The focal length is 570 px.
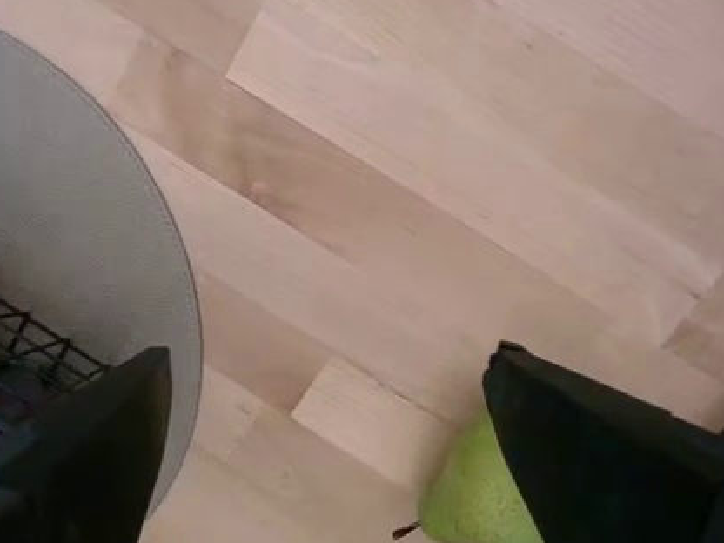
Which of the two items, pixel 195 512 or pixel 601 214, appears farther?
pixel 195 512

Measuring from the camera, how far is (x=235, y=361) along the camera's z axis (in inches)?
12.49

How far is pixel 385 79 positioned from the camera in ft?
0.944

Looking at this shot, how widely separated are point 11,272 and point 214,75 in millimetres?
167

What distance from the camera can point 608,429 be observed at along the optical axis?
77 mm

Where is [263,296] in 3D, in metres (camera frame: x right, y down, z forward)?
(-0.056, 0.014, 0.309)

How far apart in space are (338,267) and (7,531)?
260 mm

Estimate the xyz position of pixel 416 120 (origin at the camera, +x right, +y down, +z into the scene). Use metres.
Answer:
(0.027, -0.077, 0.292)

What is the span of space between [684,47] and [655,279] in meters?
0.113

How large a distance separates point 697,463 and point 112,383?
76mm

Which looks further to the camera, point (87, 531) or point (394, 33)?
point (394, 33)

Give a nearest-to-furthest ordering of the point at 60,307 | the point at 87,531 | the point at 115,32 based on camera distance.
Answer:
the point at 87,531 → the point at 115,32 → the point at 60,307

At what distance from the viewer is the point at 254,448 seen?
1.071 ft

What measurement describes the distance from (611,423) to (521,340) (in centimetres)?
24.2

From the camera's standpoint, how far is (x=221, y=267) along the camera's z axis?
0.306 meters

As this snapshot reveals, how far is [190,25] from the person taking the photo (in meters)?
0.281

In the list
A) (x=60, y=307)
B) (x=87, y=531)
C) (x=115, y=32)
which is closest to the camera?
(x=87, y=531)

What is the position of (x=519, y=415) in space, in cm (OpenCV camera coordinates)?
(2.6, 2.4, 9.8)

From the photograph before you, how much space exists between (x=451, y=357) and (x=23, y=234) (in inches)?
10.02

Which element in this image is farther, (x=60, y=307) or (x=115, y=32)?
(x=60, y=307)

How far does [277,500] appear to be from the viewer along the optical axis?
0.333 metres

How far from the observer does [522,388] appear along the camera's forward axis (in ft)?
0.316

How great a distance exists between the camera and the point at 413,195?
29.9cm
